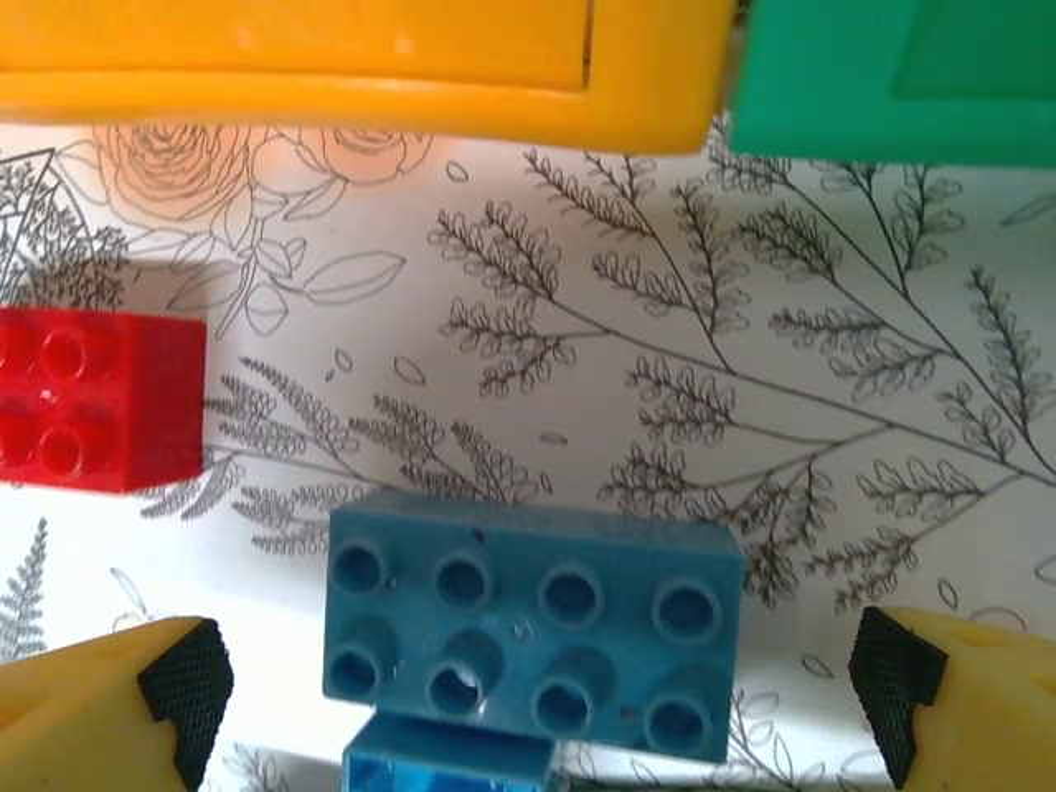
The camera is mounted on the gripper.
Q: Give me a length estimate for the blue lego at pixel (518, 619). No need to be exact.
A: 6 cm
Q: What's the actual width across the blue lego at pixel (518, 619)? No need to be exact.
A: 3 cm
Q: Camera distance of the blue lego at pixel (518, 619)? No need to be exact.
A: 10 cm
